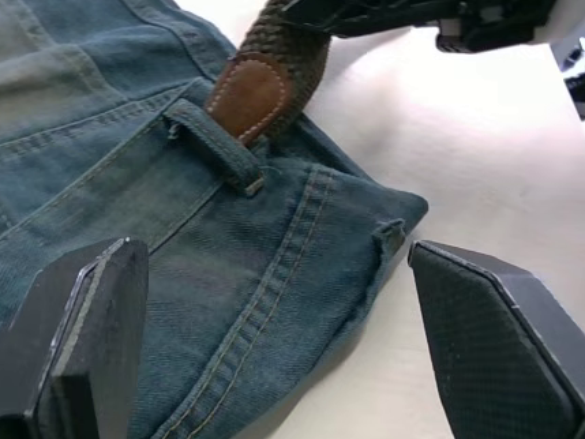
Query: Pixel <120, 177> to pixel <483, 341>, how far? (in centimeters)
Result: 20 cm
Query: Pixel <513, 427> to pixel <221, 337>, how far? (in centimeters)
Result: 14 cm
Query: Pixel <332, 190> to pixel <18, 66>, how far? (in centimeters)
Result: 18 cm
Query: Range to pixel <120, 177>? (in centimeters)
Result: 24 cm
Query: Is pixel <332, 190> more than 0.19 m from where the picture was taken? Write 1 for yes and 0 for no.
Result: 1
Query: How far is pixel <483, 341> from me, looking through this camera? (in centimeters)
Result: 8 cm
